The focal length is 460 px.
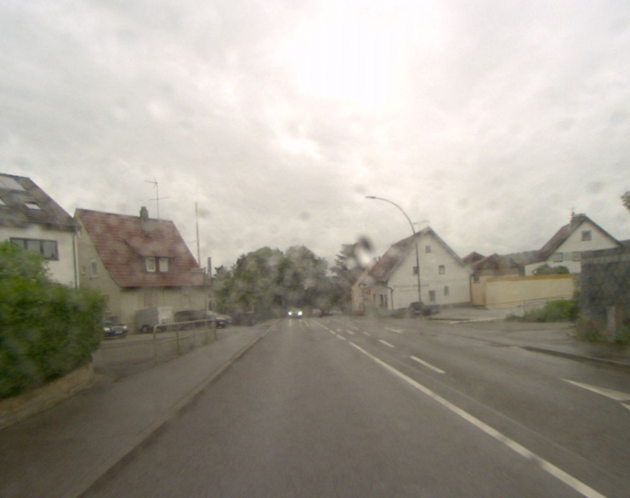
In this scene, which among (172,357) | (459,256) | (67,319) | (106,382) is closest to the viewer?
(67,319)

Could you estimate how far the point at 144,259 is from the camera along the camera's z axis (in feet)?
116

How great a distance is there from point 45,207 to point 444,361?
28.3 meters

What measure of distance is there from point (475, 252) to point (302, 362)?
54.5 meters

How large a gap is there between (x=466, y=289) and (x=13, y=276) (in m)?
53.8

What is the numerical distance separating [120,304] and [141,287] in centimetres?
186

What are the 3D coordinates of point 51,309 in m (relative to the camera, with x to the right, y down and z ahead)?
(-3.75, 0.87, 6.31)

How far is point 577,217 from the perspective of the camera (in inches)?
2368

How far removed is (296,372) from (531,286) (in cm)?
3035

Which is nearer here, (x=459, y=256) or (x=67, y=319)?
(x=67, y=319)

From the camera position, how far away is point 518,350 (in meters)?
14.7

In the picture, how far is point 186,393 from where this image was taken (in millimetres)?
7904

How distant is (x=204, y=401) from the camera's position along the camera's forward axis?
7635 millimetres

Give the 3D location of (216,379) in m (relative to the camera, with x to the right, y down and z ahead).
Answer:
(-2.08, 2.76, 9.33)

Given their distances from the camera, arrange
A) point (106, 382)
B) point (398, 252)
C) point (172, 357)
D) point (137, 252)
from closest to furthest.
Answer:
point (106, 382), point (172, 357), point (137, 252), point (398, 252)

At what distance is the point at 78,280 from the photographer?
97.1 ft

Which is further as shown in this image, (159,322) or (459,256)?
(459,256)

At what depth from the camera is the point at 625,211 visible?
14.2 meters

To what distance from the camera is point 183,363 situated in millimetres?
12066

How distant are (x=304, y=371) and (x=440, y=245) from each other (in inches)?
1902

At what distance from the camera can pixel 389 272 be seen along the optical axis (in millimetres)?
56745

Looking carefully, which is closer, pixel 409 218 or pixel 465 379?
pixel 465 379

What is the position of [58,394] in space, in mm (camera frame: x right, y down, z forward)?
(-3926, 2205, 6625)
